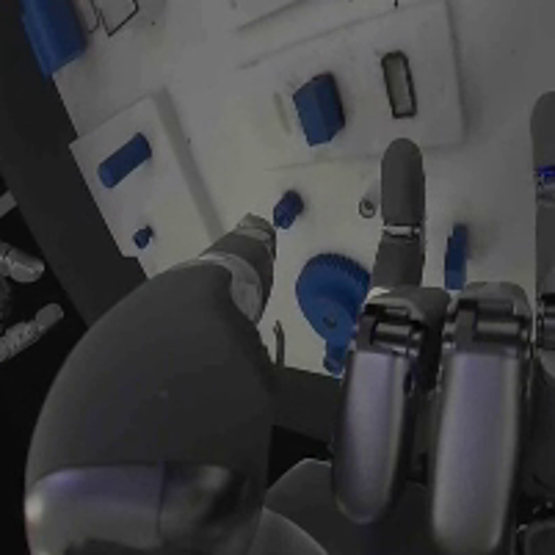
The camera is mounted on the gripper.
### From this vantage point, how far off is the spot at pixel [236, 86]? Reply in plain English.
The distance between the camera and the spot at pixel [236, 86] comes out to 195mm.

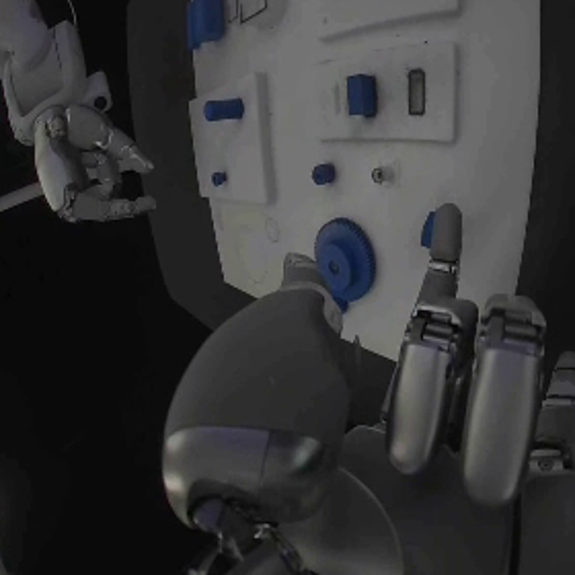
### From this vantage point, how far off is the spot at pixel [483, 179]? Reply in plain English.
The distance between the camera and the spot at pixel [483, 179] comes out to 141mm.

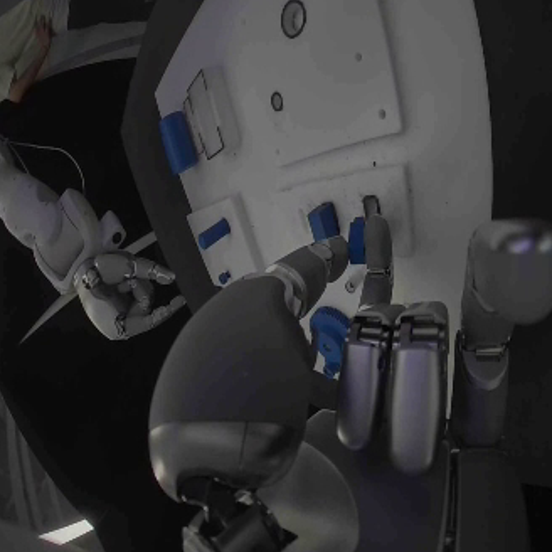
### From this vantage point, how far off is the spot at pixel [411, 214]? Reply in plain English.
The distance between the camera and the spot at pixel [411, 214] comes out to 127mm.

